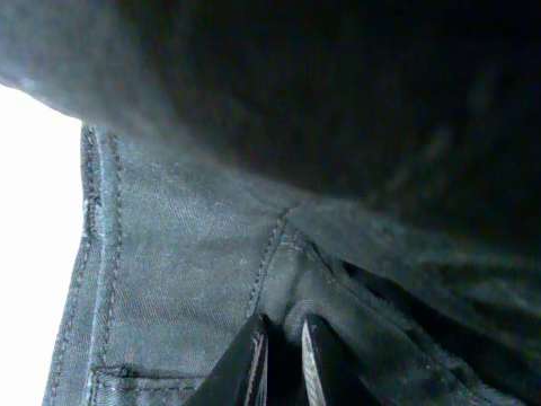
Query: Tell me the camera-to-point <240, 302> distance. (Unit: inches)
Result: 3.9 inches
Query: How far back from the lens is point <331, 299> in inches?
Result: 3.8 inches
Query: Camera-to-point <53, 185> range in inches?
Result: 4.1 inches
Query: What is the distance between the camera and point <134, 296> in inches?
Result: 3.9 inches
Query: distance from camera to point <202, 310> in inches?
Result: 3.9 inches
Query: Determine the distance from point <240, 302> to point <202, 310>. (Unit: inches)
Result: 0.4 inches
